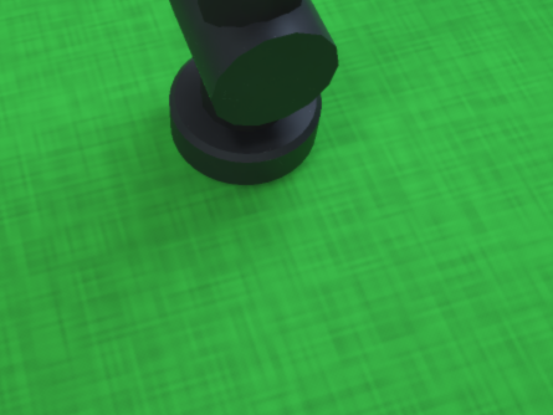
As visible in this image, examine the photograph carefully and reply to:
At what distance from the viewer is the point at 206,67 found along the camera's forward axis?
17.74 inches

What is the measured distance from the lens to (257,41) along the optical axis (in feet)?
1.407

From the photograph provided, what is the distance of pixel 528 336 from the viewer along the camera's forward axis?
19.75 inches

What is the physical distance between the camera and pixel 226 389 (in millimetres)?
468

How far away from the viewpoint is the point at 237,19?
43.1 centimetres

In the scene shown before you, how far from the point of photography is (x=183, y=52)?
0.594 metres

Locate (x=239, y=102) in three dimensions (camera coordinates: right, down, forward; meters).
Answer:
(-0.022, -0.060, 0.465)

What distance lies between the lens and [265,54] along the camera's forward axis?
43.7cm

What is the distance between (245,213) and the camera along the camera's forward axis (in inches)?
20.83

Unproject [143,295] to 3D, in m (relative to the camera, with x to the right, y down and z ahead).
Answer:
(-0.082, 0.054, 0.494)

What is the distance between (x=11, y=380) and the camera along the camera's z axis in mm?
459
